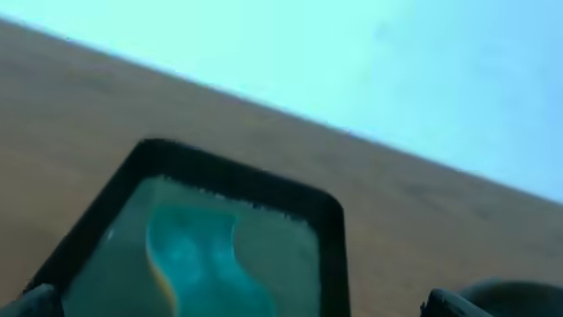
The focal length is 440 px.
Q1. Not the pixel distance, the real one: how far is the point at (450,144) from the point at (172,116)?
A1. 37.5 centimeters

Q2. depth from camera for the point at (356,41)
A2. 56.0 centimeters

Q3. Depth reading at the point at (172,116)?
A3. 50.8 centimeters

Q4. In terms of distance to the camera, which is greater: the point at (450,144) or the point at (246,161)?
A4. the point at (450,144)

Q5. How far away from the viewer does the point at (186,79) sit?
A5. 60.2 centimeters

Q6. What is the true 3D distance from the point at (356,41) to the point at (186,79)?
A6. 23.1 centimeters

